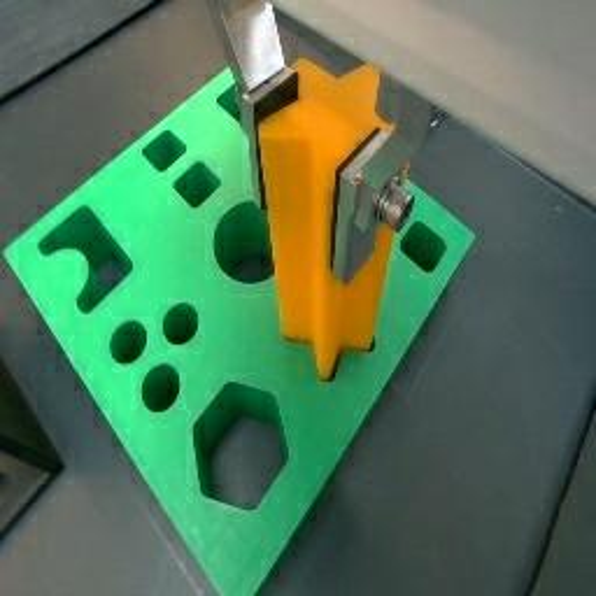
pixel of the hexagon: column 240, row 443
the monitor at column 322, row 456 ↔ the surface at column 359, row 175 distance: can't see any monitor
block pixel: column 164, row 257
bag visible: false
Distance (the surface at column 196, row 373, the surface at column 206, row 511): 58 millimetres
